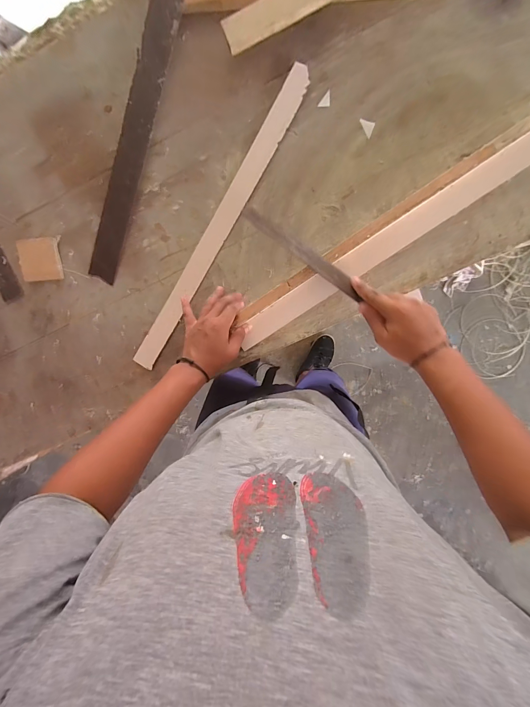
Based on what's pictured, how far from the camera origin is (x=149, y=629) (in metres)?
0.157

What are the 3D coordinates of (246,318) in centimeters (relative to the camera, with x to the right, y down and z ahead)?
(-2.9, -5.7, 47.8)

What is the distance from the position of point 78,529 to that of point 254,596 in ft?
0.642

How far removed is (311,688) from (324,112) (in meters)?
0.643

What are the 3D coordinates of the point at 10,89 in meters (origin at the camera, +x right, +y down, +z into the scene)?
(-0.417, -0.433, 0.483)

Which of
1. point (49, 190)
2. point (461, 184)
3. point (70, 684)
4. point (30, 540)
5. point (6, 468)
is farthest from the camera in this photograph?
point (6, 468)

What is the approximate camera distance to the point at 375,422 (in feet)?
4.386

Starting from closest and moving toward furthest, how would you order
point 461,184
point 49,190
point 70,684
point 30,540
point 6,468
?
point 70,684 < point 30,540 < point 461,184 < point 49,190 < point 6,468

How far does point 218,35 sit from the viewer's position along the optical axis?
45.4 cm

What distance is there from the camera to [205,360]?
0.432 meters

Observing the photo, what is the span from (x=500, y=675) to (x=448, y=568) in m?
0.051

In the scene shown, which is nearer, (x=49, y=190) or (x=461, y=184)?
(x=461, y=184)

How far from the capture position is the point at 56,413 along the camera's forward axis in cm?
56.5

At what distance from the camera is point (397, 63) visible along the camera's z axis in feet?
1.473

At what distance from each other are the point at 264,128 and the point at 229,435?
478 millimetres

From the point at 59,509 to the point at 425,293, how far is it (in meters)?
1.393

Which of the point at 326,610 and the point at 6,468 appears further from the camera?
the point at 6,468

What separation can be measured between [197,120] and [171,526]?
0.571 meters

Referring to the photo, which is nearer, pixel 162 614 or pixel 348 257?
pixel 162 614

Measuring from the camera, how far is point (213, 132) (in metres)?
0.481

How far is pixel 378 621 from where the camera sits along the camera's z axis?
16.5cm

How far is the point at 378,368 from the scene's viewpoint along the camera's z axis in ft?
4.292

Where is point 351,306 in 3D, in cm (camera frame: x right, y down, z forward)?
(14.8, -8.0, 50.2)
